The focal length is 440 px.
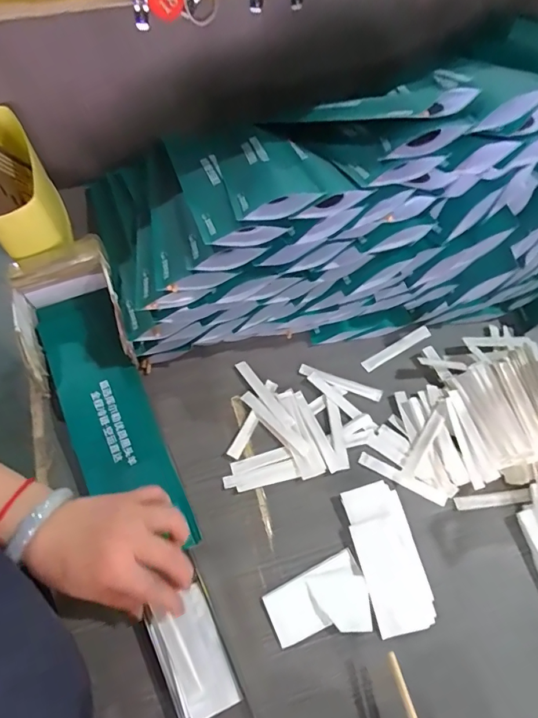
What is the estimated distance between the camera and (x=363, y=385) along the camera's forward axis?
0.483 metres

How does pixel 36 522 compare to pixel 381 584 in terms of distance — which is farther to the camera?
pixel 381 584

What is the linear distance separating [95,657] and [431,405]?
38.6 centimetres

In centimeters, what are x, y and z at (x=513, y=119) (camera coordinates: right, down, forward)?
(19.5, -19.0, 35.1)

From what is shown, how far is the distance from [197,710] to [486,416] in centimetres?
36.5

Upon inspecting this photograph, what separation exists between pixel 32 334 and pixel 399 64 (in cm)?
53.8

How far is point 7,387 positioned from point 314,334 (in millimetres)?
925

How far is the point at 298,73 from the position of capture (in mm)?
526

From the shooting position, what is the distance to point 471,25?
1.749 ft

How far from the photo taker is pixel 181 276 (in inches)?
15.24

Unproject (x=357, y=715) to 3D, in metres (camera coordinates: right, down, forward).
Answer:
(0.073, 0.295, 0.366)

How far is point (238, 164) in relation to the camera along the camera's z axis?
0.451 m

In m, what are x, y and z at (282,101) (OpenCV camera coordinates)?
(0.017, -0.320, 0.550)

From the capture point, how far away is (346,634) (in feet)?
1.261

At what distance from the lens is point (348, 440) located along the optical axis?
1.495 feet

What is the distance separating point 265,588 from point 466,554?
194mm

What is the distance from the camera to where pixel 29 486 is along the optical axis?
0.350 meters

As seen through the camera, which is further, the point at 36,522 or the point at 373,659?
the point at 373,659

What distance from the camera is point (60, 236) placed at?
0.467m

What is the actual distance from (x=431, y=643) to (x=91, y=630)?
29.6cm

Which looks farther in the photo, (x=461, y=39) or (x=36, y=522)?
(x=461, y=39)

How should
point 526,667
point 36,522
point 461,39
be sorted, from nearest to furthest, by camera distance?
point 36,522 < point 526,667 < point 461,39

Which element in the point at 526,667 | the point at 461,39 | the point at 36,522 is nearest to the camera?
the point at 36,522
